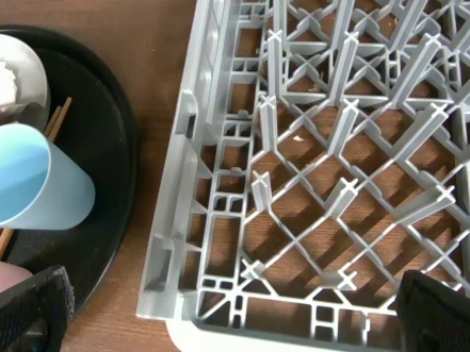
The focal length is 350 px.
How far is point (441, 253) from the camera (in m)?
0.25
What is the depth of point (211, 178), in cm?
29.9
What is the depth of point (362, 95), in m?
0.32
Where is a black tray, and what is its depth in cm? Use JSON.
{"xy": [97, 139], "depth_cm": 34.0}
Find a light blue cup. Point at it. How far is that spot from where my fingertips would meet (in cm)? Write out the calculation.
Where the fingertips would meet: pixel (231, 286), depth: about 9.5 cm
Light blue cup: pixel (20, 186), depth: about 29.1 cm
Forward = object depth - fingertip depth = 29.1 - 9.5 = 19.6 cm
Right of the fingertips: about -17.9 cm
Down from the fingertips: about -1.2 cm
Total distance = sqrt(forward^2 + right^2 + down^2) = sqrt(19.6^2 + (-17.9)^2 + (-1.2)^2) = 26.6 cm
